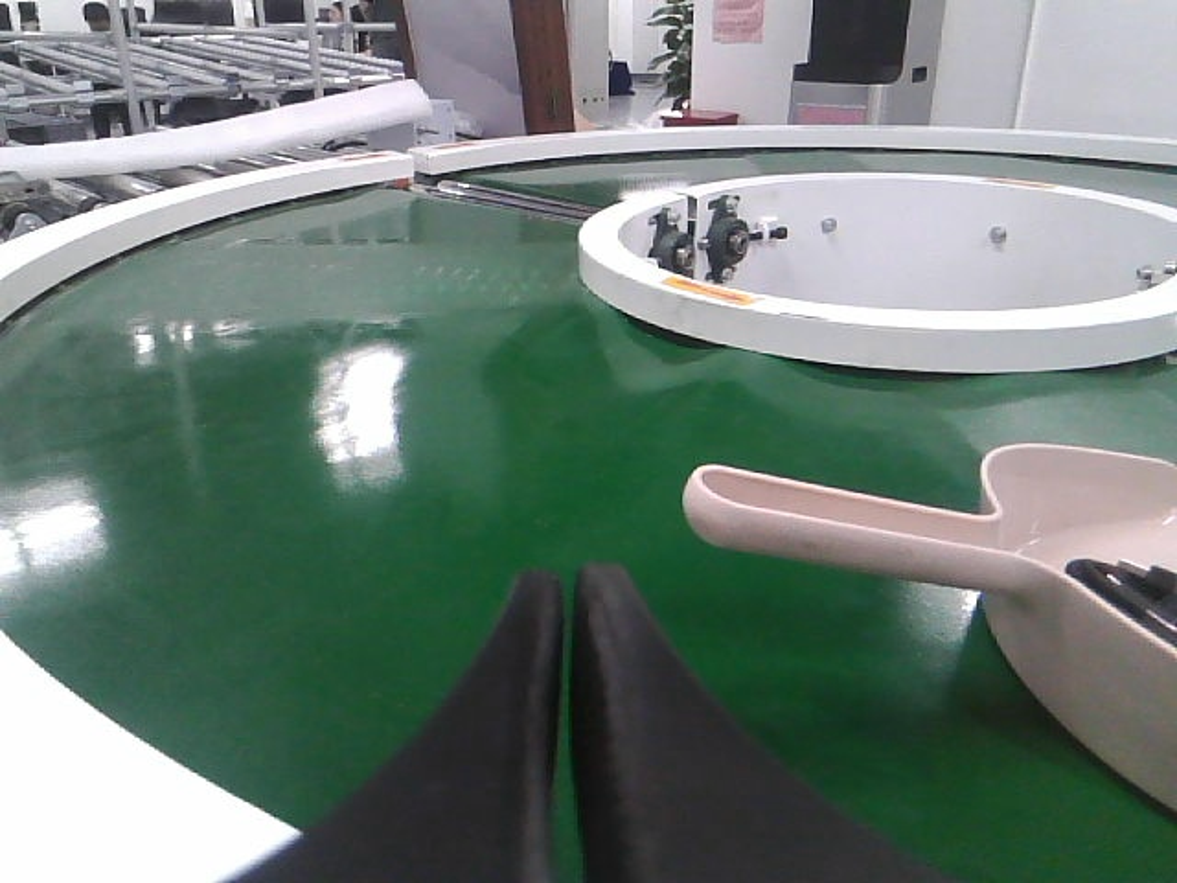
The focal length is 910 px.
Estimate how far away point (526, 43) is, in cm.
196.2
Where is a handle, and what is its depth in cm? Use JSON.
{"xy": [742, 510], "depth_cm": 28.6}
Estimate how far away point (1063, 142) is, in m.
1.499
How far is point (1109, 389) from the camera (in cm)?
59.6
